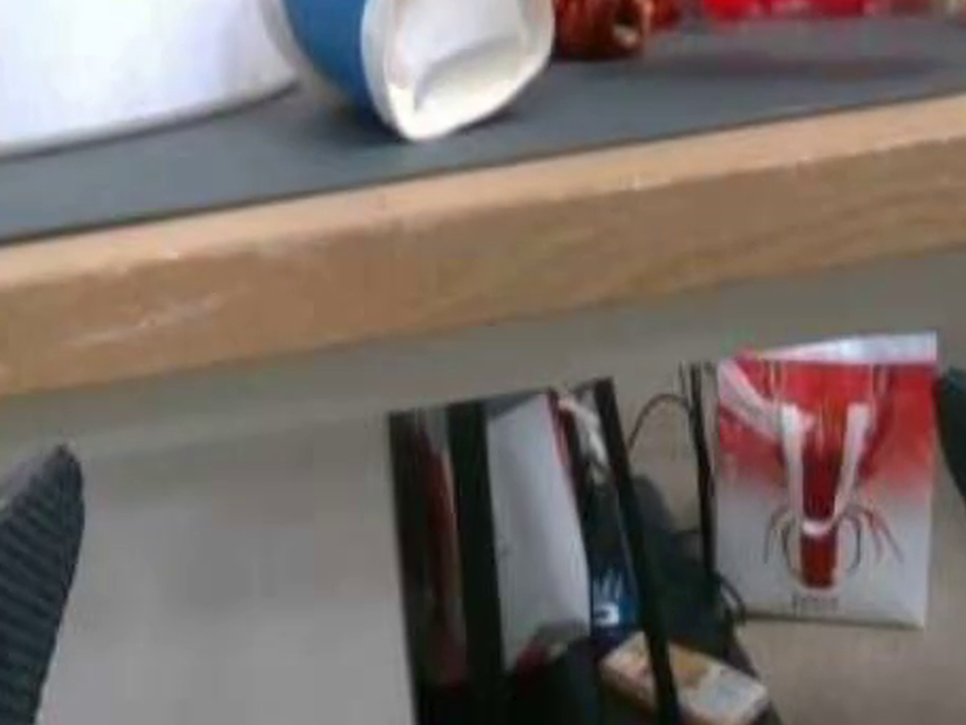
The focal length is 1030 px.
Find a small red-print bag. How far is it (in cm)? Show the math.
Pixel: (829, 480)
Edge pixels: (715, 476), (935, 481)
Apparent span = sqrt((935 - 715)**2 + (481 - 476)**2) = 220 px
Actual span ~ 28.7 cm
Distance from the camera = focal length * actual span / apparent span = 1030 * 28.7 / 220 = 134.4 cm
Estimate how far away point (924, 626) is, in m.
1.436
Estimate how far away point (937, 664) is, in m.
1.362
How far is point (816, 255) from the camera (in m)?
0.231
